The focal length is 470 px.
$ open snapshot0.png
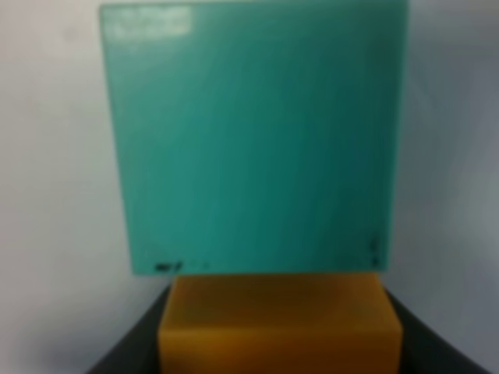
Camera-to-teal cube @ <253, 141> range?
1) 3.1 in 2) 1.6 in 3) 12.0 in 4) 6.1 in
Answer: 1
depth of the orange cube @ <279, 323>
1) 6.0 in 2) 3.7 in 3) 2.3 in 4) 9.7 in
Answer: 2
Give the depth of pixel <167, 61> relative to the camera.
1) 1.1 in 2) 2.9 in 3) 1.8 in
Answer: 2
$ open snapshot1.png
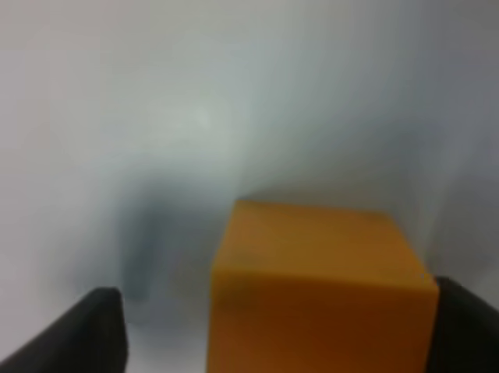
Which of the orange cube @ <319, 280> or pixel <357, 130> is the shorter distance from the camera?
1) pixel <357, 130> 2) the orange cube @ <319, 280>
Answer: 2
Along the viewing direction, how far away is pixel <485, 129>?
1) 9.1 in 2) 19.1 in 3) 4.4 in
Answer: 3
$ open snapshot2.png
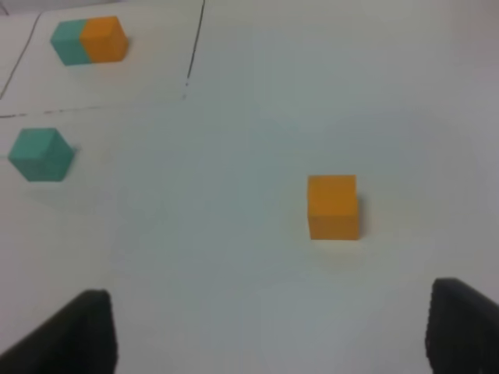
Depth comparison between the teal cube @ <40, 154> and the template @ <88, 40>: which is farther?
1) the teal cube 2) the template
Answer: 2
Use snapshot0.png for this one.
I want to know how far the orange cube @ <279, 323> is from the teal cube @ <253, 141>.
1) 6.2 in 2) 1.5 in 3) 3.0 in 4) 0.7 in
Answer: 2
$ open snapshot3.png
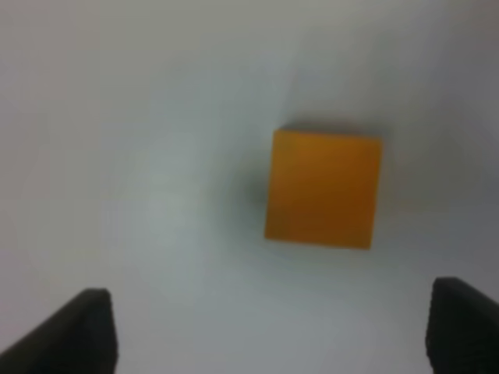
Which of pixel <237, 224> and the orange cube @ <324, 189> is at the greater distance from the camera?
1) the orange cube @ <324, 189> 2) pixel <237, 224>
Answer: 2
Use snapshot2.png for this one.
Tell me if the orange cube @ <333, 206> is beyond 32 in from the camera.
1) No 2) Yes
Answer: 1
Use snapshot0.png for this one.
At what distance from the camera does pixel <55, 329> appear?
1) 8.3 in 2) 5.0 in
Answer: 2
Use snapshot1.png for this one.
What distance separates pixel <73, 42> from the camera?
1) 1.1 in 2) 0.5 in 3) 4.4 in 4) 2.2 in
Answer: 3
